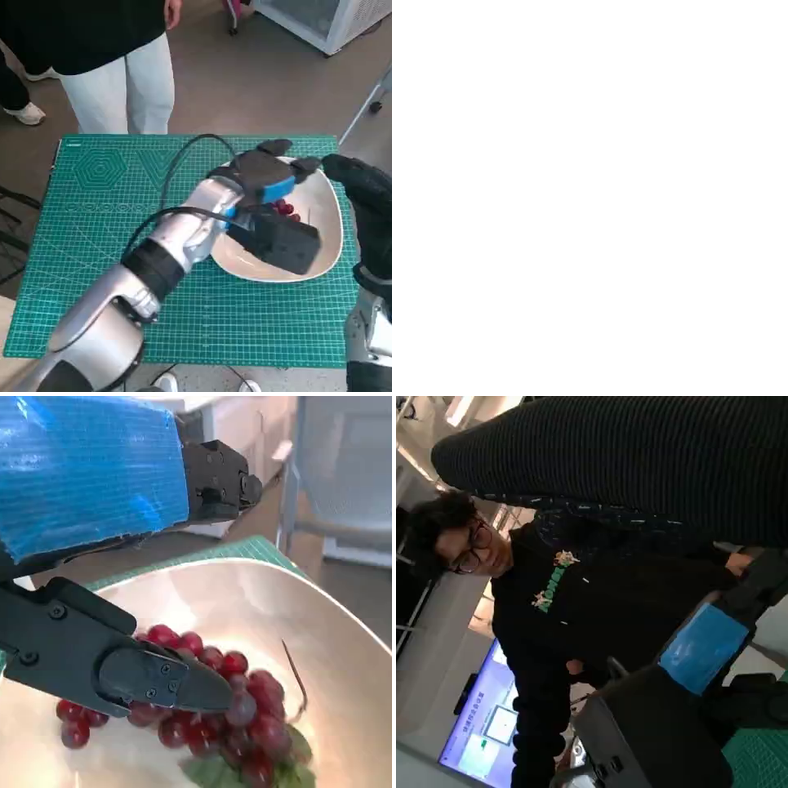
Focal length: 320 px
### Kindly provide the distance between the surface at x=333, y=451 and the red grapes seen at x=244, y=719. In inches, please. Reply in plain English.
I'd say 39.5 in.

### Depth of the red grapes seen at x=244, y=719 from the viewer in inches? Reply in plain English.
6.8 in.

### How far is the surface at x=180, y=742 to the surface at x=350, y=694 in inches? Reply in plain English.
Roughly 4.6 in in a straight line.

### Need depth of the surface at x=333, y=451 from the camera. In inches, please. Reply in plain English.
I'd say 37.8 in.

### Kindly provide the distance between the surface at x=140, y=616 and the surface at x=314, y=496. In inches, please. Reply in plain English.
I get 37.9 in.

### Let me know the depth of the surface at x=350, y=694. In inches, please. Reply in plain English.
Maybe 8.5 in.

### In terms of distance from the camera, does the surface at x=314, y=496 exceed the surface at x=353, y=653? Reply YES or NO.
YES

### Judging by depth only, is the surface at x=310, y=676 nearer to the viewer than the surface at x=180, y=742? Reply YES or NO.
NO

